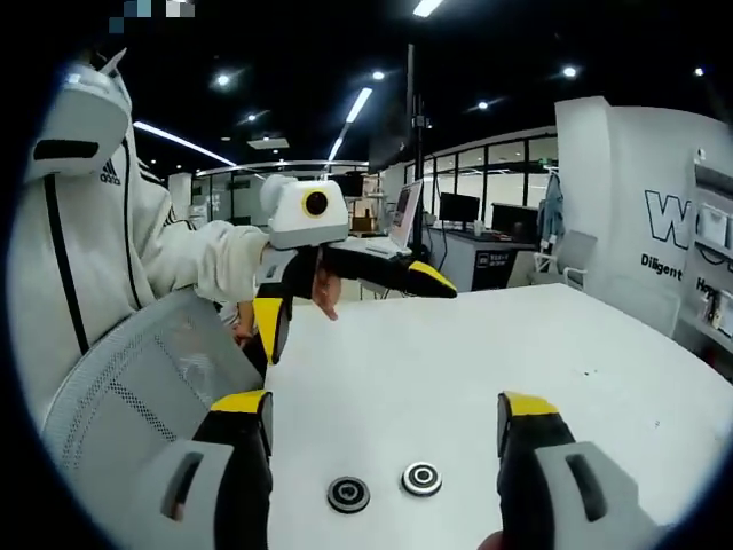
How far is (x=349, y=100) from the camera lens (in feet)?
9.508

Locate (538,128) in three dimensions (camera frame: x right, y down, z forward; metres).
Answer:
(2.258, -2.152, 2.346)

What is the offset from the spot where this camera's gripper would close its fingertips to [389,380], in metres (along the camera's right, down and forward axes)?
(0.015, 0.098, 0.243)

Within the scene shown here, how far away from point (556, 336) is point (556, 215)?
200.1 cm

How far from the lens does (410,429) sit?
27.3 centimetres

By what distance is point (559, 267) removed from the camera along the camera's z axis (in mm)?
1868

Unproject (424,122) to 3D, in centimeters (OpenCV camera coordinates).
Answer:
(16.8, -58.2, 73.6)

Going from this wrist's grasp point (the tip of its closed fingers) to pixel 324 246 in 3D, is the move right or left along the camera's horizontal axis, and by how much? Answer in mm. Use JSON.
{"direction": "left", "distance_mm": 57}

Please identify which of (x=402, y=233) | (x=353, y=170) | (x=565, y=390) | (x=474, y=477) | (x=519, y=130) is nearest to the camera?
(x=474, y=477)

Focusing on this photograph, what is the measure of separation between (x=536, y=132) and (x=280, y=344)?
390.9cm

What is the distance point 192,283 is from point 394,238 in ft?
2.402

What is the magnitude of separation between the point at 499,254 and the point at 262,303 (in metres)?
2.327

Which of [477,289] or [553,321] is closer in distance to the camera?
[553,321]

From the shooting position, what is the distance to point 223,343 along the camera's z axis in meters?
0.304

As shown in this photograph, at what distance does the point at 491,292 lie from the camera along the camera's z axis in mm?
768

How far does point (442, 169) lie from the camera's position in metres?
4.796

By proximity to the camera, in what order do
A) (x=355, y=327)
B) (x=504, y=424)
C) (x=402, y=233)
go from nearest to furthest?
(x=504, y=424), (x=355, y=327), (x=402, y=233)

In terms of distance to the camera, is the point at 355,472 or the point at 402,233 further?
the point at 402,233

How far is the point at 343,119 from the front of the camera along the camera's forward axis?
11.516 ft

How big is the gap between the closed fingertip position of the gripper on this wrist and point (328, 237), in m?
0.159

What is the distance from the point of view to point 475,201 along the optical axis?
261.9cm

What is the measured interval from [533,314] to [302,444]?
2.171 feet

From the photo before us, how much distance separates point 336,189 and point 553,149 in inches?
146.06

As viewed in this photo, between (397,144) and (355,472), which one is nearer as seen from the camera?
(355,472)

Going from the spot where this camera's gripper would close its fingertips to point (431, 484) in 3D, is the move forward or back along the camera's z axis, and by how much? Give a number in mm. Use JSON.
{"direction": "forward", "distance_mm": 53}

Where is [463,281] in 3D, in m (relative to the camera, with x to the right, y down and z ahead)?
(0.823, -0.005, 2.257)

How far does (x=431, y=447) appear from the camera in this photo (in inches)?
9.54
